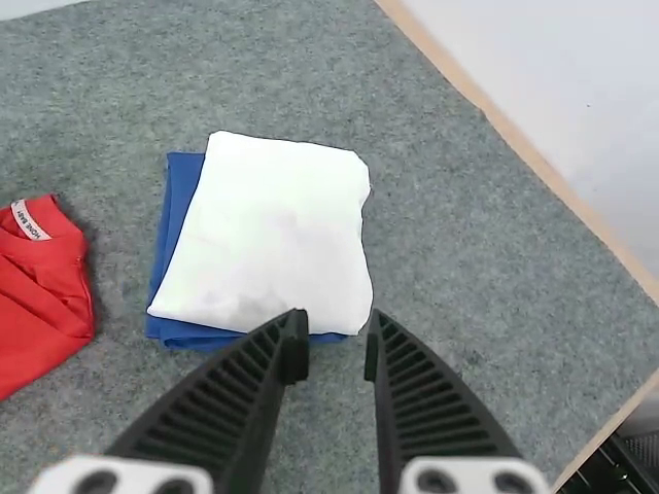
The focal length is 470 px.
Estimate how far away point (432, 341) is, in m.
0.34
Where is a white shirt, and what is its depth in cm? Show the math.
Pixel: (269, 227)
Endpoints: (183, 225), (362, 249)
Size in the image = √((362 - 183)² + (249 - 225)²) = 181 px
Actual size ≈ 11.9 cm
Distance = focal length · actual size / size in the image = 470 · 11.9 / 181 = 30.9 cm
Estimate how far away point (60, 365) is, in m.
0.28
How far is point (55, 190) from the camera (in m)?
0.32
